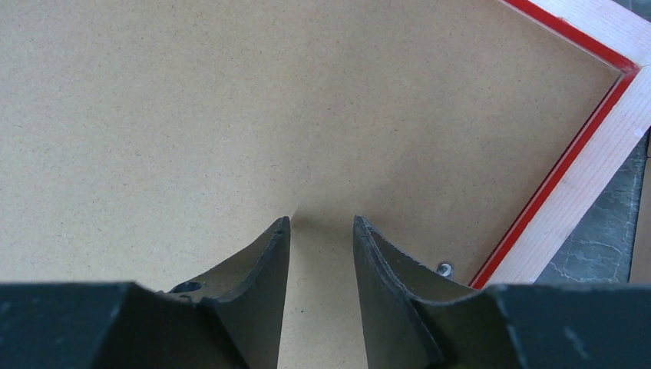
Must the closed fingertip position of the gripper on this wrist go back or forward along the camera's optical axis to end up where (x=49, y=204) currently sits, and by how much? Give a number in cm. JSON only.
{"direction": "forward", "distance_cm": 1.9}

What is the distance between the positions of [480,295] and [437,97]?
129 mm

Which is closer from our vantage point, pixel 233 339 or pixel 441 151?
pixel 233 339

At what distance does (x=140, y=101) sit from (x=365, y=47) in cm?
11.1

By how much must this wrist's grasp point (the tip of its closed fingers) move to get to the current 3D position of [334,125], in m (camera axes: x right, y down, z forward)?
(0.006, -0.045, 0.003)

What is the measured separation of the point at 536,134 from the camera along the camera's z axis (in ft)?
0.477

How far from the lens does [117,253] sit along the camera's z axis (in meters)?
0.166

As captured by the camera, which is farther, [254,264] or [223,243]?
[223,243]

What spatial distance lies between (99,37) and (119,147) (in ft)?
0.176

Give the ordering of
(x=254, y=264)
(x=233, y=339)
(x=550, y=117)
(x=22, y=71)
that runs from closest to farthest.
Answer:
(x=233, y=339) < (x=254, y=264) < (x=550, y=117) < (x=22, y=71)

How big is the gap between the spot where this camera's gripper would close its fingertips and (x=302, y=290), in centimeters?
3.6

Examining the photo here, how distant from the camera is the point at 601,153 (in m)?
0.135

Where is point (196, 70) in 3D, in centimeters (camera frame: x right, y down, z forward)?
(-6.0, -5.4, 15.6)

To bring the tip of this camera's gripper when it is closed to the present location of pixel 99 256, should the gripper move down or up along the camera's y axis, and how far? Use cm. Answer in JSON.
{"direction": "down", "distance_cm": 1.9}

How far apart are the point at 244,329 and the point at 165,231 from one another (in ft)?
0.389

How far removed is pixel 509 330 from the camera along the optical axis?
3.1 cm

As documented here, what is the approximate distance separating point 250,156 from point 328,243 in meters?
0.055

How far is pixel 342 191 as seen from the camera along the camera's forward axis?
0.507 ft

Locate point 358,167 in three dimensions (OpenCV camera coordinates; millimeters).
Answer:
(16, -9, 153)

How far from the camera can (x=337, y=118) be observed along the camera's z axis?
152mm

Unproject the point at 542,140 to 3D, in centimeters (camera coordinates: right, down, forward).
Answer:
(9.7, -2.0, 14.5)

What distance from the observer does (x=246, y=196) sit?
6.24 inches

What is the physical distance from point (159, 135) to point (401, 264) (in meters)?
0.131

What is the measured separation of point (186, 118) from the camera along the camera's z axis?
15.8 cm

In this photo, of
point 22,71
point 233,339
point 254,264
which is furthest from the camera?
point 22,71

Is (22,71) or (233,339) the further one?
(22,71)

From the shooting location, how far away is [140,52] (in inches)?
6.23
